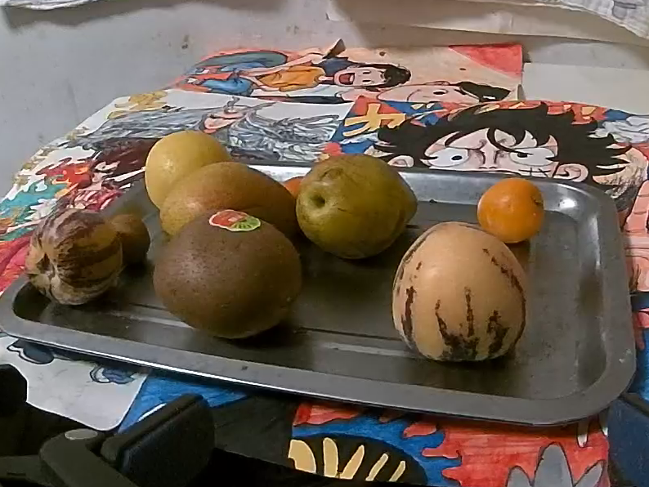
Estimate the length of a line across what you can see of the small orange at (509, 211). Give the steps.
True span ≈ 3.4 cm
Edges: (477, 211), (543, 211)
Span in pixels = 543 - 477 = 66 px
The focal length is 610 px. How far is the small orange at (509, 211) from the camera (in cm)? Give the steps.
Distance = focal length · true span / span in pixels = 610 · 3.4 / 66 = 31.4 cm
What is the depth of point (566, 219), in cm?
34.2
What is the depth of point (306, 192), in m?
0.290
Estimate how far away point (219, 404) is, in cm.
22.4
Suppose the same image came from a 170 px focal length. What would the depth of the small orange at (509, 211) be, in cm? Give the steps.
Distance = focal length · true span / span in pixels = 170 · 3.4 / 66 = 8.8 cm
